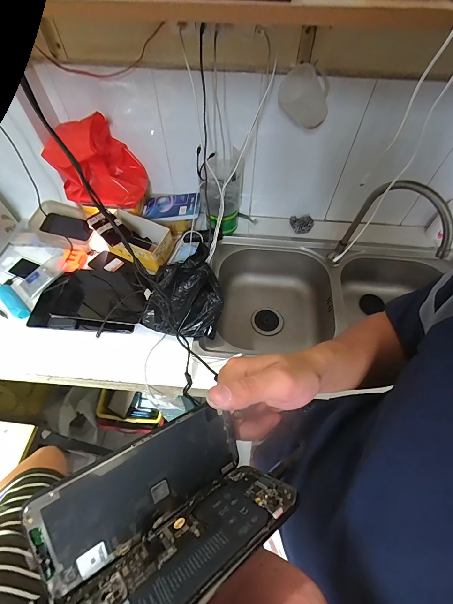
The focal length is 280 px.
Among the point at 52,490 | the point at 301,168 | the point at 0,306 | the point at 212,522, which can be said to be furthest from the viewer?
the point at 301,168

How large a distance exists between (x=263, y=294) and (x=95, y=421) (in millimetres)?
784

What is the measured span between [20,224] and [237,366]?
36.08 inches

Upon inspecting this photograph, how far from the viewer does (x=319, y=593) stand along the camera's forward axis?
7.03 inches

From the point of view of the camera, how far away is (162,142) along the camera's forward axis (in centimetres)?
74.6

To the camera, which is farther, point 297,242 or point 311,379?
point 297,242

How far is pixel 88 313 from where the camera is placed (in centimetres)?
130.0

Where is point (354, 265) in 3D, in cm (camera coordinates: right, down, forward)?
(40.1, -11.5, 88.0)

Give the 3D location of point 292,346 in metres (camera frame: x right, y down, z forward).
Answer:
(0.201, 0.137, 0.859)

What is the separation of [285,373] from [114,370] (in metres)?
0.545

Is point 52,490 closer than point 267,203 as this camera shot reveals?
Yes

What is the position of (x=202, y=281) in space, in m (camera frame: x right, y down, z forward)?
(-0.062, -0.053, 0.717)

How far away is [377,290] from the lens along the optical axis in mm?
925

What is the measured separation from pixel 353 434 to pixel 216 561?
251 mm

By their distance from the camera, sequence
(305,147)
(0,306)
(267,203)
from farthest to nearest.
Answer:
(267,203) → (305,147) → (0,306)

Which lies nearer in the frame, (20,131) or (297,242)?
(20,131)

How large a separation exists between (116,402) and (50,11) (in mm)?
1034

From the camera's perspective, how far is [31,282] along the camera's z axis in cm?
76.2

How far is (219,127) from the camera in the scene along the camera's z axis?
0.675 metres

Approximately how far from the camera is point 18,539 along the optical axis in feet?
1.315

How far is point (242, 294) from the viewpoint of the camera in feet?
3.169

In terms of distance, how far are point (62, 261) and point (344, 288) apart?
0.867 metres

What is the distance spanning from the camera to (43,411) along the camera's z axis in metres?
1.222
